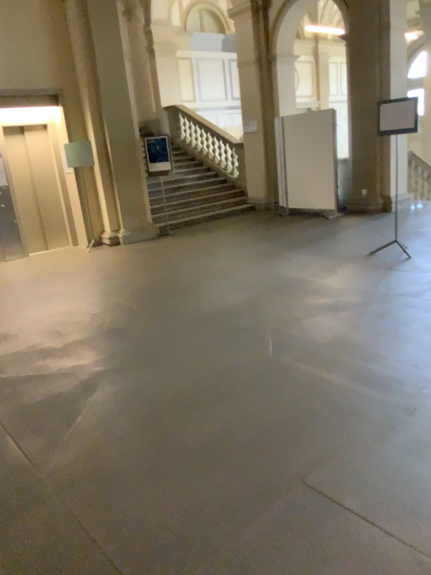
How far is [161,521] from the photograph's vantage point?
202 cm

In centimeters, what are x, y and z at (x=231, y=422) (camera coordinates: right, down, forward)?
(10, 81, 269)

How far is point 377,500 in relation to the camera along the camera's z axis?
6.56 feet

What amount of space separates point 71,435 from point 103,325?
5.97 feet

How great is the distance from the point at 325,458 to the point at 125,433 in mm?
1116

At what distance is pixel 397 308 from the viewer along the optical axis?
4070 mm

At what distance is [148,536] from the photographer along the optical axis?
194 centimetres

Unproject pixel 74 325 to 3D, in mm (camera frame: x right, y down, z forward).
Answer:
(-1358, 430, 4551)

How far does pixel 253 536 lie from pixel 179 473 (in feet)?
1.76

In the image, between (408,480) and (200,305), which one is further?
(200,305)

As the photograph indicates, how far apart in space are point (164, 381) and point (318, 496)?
4.75 ft

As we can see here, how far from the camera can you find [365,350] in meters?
3.38

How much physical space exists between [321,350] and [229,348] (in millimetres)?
702

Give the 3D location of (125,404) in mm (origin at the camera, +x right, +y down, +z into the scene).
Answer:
(-567, 785, 3004)

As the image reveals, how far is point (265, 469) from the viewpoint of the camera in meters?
2.28

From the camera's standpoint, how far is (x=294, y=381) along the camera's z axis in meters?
3.07

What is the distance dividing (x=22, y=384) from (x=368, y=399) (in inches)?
94.8

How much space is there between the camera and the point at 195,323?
425cm

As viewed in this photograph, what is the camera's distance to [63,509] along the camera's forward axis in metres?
2.15
